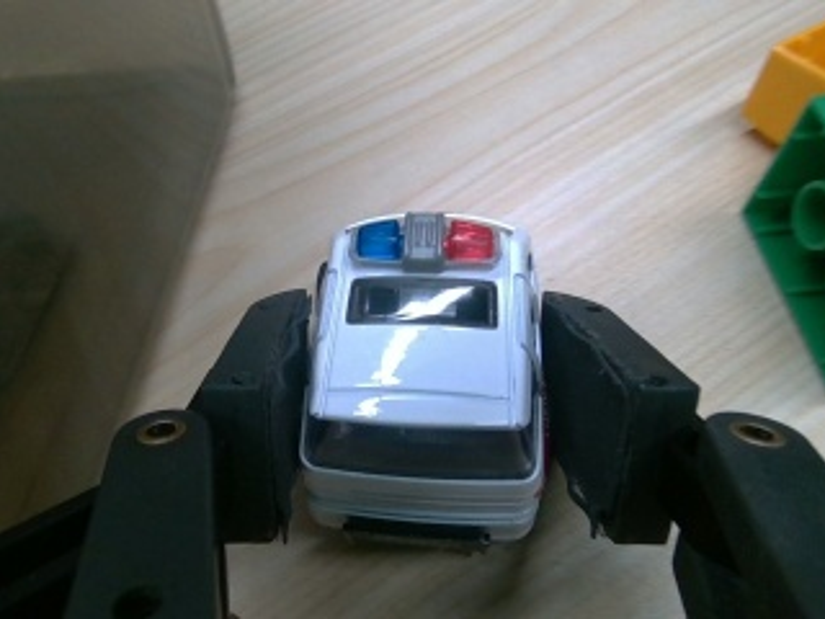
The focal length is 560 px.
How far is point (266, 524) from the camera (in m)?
0.075
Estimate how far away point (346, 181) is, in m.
0.152
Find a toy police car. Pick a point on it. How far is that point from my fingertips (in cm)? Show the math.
Where the fingertips would meet: at (426, 347), depth ≈ 11.4 cm
Toy police car: at (421, 444), depth ≈ 7.6 cm
Forward = object depth - fingertip depth = 7.6 - 11.4 = -3.8 cm
Right of the fingertips ≈ -0.4 cm
Down from the fingertips ≈ 1.1 cm
Straight-line distance = sqrt(forward^2 + right^2 + down^2) = sqrt((-3.8)^2 + (-0.4)^2 + 1.1^2) = 4.0 cm
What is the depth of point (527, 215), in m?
0.137
